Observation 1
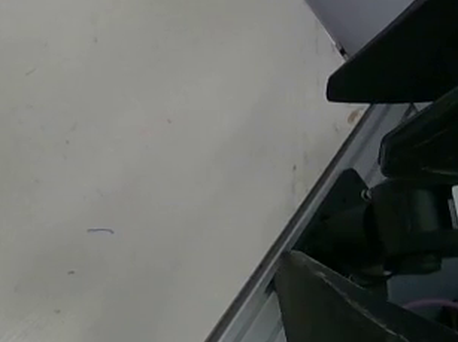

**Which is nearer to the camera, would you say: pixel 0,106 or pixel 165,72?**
pixel 0,106

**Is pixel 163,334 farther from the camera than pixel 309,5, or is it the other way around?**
pixel 309,5

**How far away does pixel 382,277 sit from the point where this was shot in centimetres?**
59.9

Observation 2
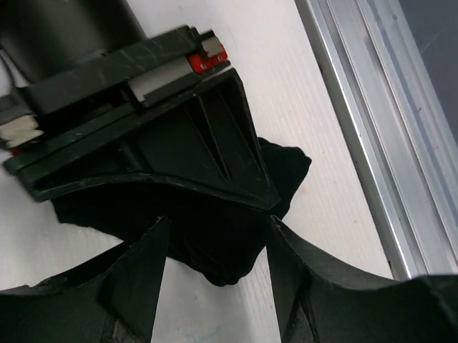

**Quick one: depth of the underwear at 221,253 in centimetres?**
17.1

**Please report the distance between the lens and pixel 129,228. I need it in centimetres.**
17.5

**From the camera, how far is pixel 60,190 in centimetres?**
9.4

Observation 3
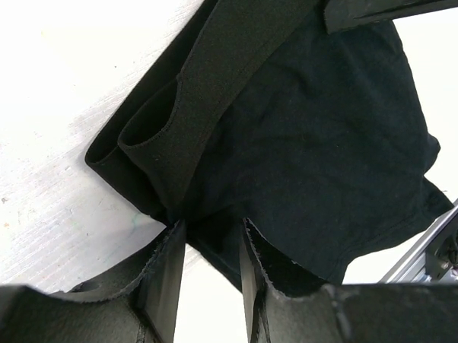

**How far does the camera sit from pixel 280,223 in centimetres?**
18.3

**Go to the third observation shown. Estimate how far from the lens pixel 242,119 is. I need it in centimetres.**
14.8

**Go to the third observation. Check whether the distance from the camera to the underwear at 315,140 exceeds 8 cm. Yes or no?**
Yes

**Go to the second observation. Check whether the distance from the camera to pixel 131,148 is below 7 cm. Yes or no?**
No

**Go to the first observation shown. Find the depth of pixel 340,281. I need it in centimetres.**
12.4

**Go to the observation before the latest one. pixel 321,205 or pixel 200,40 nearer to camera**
pixel 200,40

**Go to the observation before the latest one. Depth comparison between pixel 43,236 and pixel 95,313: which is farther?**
pixel 43,236

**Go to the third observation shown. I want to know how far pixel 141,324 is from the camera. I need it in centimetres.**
6.7

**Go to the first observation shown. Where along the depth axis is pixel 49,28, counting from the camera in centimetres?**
49.2

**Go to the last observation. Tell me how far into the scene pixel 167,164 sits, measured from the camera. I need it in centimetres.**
12.9

